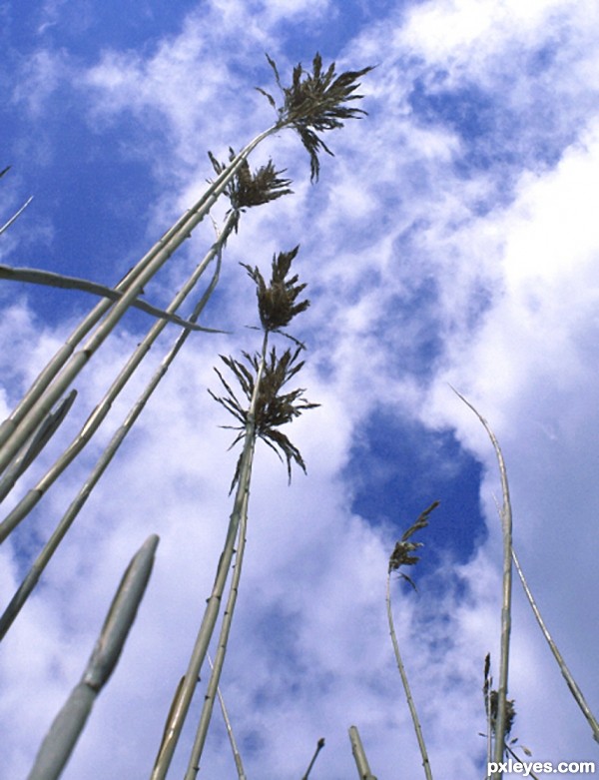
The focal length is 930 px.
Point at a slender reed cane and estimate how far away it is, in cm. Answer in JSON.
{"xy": [506, 594], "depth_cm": 191.3}
